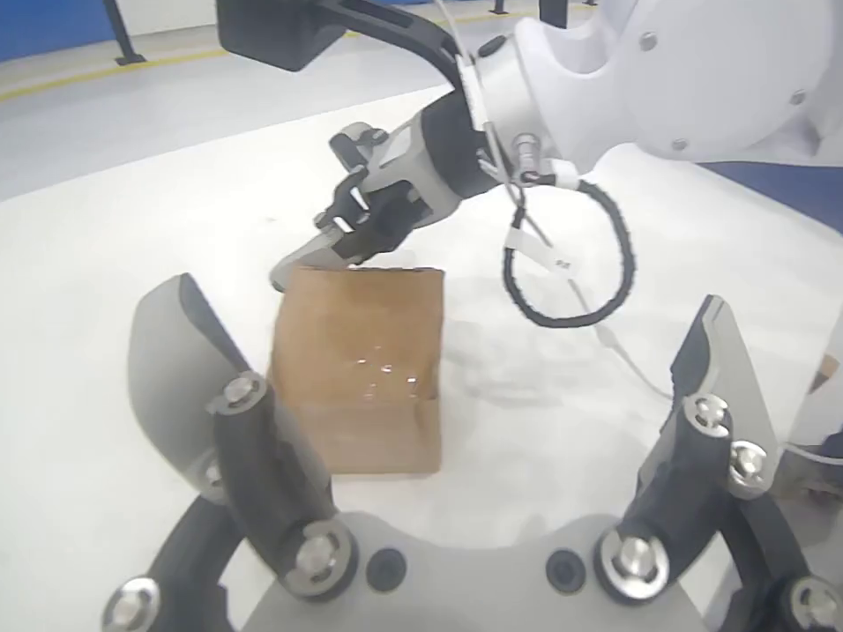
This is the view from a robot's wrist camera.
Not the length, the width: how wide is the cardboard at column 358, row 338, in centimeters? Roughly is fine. 7
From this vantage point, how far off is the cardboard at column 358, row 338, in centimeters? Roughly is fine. 19
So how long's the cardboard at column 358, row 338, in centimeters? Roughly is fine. 11
